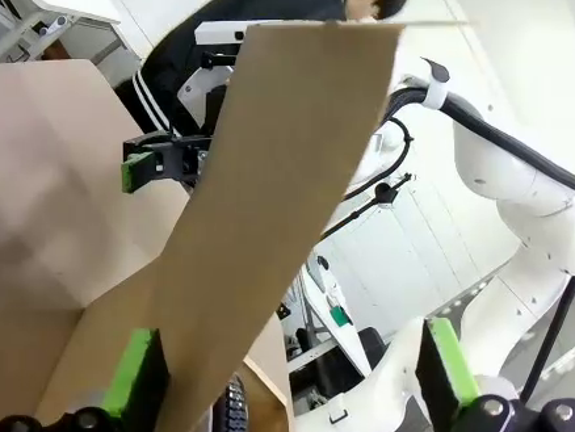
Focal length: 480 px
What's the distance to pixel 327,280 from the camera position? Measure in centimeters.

roughly 257.7cm

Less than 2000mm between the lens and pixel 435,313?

no

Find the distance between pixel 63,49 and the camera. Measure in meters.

roughly 2.309m

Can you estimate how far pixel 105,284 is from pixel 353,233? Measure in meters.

roughly 3.269m

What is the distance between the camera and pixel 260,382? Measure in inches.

roughly 15.3in

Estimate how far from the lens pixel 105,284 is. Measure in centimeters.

roughly 40.6cm

